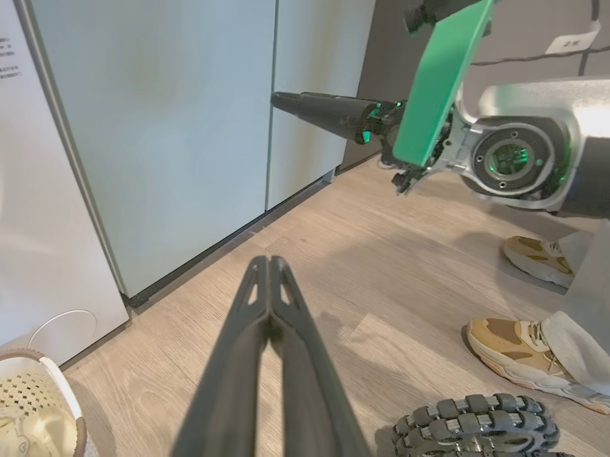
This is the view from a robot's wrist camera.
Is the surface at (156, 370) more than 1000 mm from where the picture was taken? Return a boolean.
false
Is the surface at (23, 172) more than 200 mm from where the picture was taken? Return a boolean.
true
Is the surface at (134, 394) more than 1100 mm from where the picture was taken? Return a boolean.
false
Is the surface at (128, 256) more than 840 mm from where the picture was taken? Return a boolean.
false
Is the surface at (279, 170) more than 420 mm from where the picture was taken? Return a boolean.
true
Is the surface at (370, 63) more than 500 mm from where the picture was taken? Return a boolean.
true
